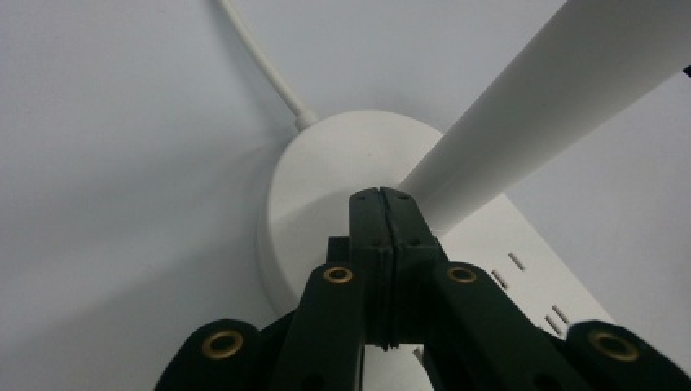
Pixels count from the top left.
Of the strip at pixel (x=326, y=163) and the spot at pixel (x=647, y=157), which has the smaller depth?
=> the strip at pixel (x=326, y=163)
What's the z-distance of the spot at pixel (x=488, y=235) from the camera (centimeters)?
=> ~13.6 centimeters
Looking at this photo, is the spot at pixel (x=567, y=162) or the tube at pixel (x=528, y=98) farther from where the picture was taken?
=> the spot at pixel (x=567, y=162)
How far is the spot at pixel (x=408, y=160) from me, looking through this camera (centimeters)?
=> ~14.1 centimeters
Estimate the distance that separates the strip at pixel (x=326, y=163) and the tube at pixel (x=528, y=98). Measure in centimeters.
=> ~7.2 centimeters
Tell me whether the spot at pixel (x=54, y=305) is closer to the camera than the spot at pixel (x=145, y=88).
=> yes
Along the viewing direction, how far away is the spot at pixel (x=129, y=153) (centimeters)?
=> ~13.5 centimeters
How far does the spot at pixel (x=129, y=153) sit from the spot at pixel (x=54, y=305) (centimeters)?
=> ~5.8 centimeters
